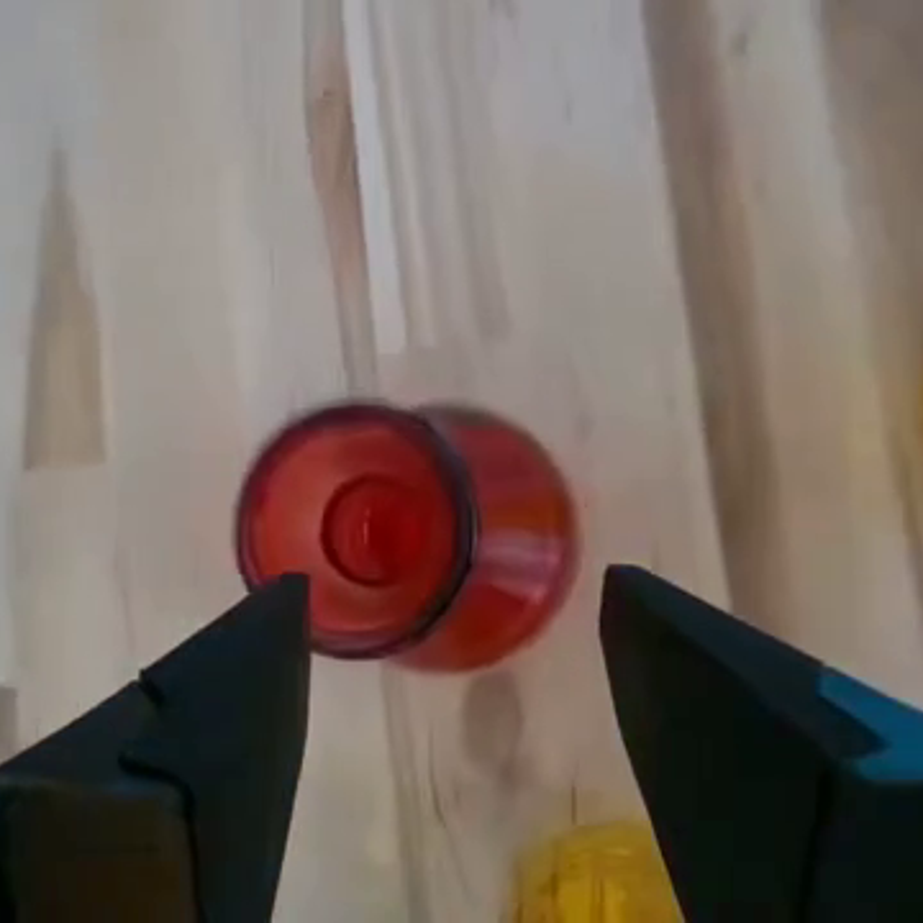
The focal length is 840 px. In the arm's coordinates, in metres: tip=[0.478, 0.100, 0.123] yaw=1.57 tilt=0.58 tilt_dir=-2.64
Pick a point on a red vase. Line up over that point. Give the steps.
Red vase: pixel (406, 503)
Going straight down, the gripper lands at: (538, 591)
Error right in the image ≈ -0.016 m
Error up in the image ≈ 0.015 m
Image right, in the arm's axes = (cos(yaw), sin(yaw)) = (cos(1.57), sin(1.57)) = (0.001, 1.000)
Image up, in the arm's axes = (-sin(yaw), cos(yaw)) = (-1.000, 0.001)
Move = error right · image right + error up · image up = -0.016 · (0.001, 1.000) + 0.015 · (-1.000, 0.001) = (-0.015, -0.016) m
Goal = tip + move = (0.478, 0.100) + (-0.015, -0.016) = (0.463, 0.084) m
Length of the move = √((-0.015)² + (-0.016)²) = 0.022 m
Lined up before moving (within 0.02 m)? 0.022 ≥ 0.02, so no
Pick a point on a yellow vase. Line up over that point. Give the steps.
Yellow vase: pixel (596, 880)
Going straight down, the gripper lands at: (538, 591)
Error right in the image ≈ 0.008 m
Error up in the image ≈ -0.074 m
Image right, in the arm's axes = (cos(yaw), sin(yaw)) = (cos(1.57), sin(1.57)) = (0.001, 1.000)
Image up, in the arm's axes = (-sin(yaw), cos(yaw)) = (-1.000, 0.001)
Move = error right · image right + error up · image up = 0.008 · (0.001, 1.000) + (-0.074) · (-1.000, 0.001) = (0.074, 0.008) m
Goal = tip + move = (0.478, 0.100) + (0.074, 0.008) = (0.552, 0.108) m
Length of the move = √(0.074² + 0.008²) = 0.074 m
Lined up before moving (within 0.02 m)? 0.074 ≥ 0.02, so no
